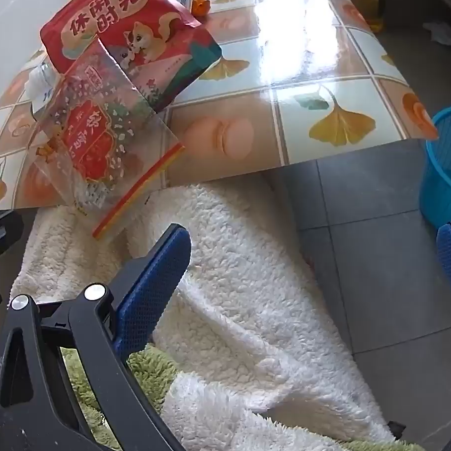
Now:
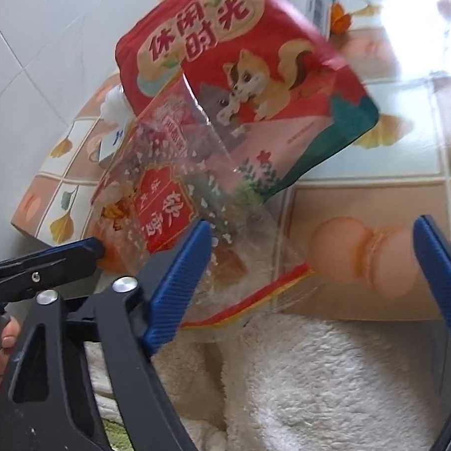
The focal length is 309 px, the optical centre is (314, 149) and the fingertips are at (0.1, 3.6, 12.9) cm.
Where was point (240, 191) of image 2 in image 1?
[137, 103]
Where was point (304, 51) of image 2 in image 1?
[174, 18]
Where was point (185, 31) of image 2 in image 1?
[96, 14]
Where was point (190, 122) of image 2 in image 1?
[104, 69]
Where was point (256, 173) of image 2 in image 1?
[146, 93]
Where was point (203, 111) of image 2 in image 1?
[113, 59]
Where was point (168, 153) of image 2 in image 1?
[88, 91]
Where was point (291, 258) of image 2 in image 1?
[172, 139]
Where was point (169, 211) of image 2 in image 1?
[91, 125]
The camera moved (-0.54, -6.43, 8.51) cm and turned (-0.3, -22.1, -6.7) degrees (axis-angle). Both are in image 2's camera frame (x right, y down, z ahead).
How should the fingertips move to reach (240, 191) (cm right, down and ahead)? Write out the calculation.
Same point in image 1: (137, 103)
Lens distortion: too large to triangulate
Estimated depth ≈ 14.8 cm
Right of the camera = (x - centre x) × depth / focal length = (240 - 314) × 14.8 / 309 = -3.5 cm
Down from the camera = (y - centre y) × depth / focal length = (191 - 149) × 14.8 / 309 = 2.0 cm
Offset = (right, down, depth) - fingertips = (-3.5, 2.0, 14.8) - (0.1, 3.6, 12.9) = (-3.6, -1.6, 1.9) cm
Is that point where the fingertips would close? no
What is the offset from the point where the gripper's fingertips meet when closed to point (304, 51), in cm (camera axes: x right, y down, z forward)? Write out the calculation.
Same point in image 1: (174, 18)
Lens distortion: too large to triangulate
Estimated depth ≈ 16.4 cm
Right of the camera ≈ -0.5 cm
Down from the camera ≈ -5.4 cm
Offset = (right, down, depth) - fingertips = (-0.5, -5.4, 16.4) - (0.1, 3.6, 12.9) = (-0.6, -9.0, 3.5) cm
Is that point where the fingertips would close? no
